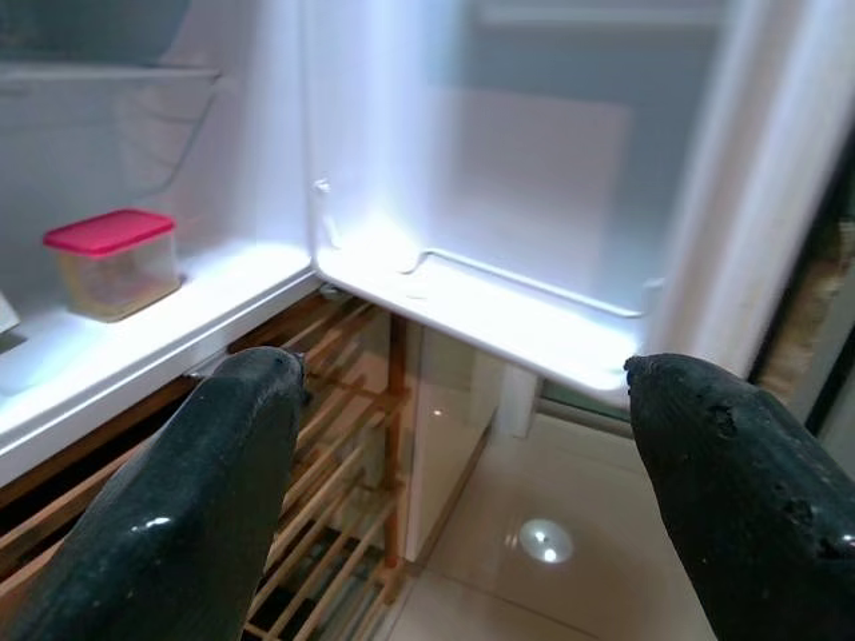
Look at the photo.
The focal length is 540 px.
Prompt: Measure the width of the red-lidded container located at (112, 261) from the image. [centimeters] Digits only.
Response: 9.2

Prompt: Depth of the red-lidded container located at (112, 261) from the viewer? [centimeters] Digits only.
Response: 41.1

